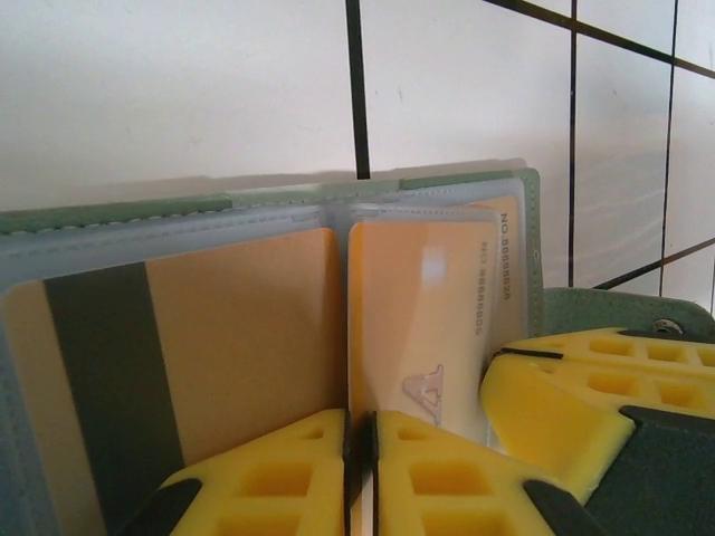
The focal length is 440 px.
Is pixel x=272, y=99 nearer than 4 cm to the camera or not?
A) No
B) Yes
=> A)
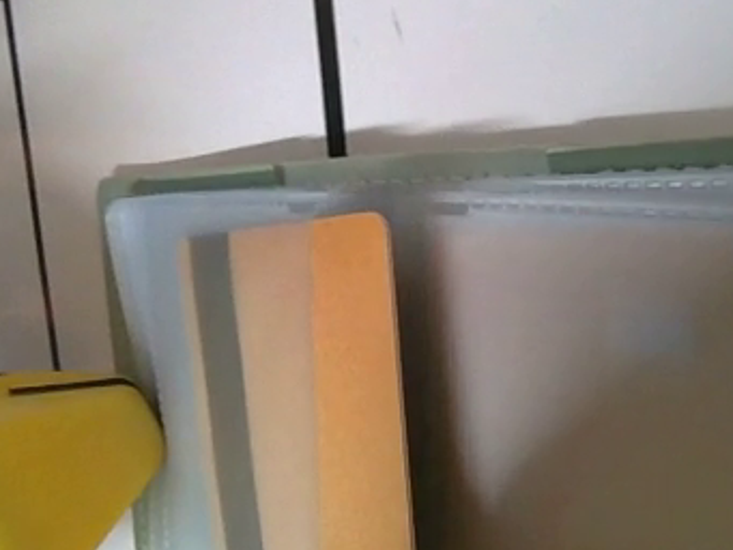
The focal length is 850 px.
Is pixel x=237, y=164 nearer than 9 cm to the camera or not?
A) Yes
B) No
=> B)
